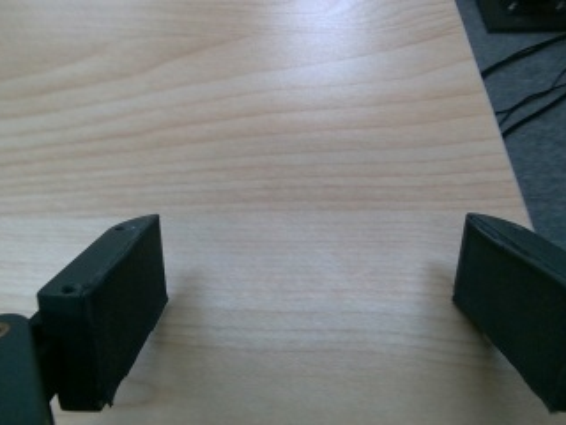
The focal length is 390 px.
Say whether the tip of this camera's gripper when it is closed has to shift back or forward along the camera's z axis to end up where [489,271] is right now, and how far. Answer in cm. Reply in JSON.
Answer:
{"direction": "back", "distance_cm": 3.5}

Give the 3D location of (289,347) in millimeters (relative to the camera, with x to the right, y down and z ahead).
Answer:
(2, 35, 99)

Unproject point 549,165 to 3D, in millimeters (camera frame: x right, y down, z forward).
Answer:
(672, -119, 971)

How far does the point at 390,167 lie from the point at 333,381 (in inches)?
2.66

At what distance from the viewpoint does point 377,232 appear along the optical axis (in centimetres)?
11.4

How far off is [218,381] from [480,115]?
120 mm

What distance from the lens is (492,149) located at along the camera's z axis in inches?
4.99

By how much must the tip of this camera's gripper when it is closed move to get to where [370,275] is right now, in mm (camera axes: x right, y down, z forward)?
(17, 11, -5)

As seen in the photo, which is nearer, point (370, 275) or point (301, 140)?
point (370, 275)

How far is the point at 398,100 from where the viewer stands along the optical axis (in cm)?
13.9

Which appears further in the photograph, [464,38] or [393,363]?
[464,38]

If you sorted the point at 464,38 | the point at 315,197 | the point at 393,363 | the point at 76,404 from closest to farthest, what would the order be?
the point at 76,404 < the point at 393,363 < the point at 315,197 < the point at 464,38

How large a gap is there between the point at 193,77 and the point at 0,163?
0.245 feet

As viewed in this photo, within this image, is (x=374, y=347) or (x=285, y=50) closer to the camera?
(x=374, y=347)

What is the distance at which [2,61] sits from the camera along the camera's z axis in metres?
0.158

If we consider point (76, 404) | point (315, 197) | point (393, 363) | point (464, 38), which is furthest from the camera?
point (464, 38)

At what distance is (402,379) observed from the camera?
94 mm

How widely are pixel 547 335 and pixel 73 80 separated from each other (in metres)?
0.170

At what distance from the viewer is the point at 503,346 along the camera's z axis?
0.246 feet

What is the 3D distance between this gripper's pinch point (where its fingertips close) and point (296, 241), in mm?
4

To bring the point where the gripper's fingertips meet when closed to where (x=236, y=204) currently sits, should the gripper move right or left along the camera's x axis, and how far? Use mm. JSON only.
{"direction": "left", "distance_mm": 22}

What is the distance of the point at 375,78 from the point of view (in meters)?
0.144

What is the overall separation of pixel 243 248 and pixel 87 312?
56mm

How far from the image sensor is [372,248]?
0.366 ft

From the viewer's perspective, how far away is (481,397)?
0.302ft

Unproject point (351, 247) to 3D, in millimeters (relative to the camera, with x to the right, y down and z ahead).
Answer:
(20, 10, 112)

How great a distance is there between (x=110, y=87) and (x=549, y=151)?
1137 millimetres
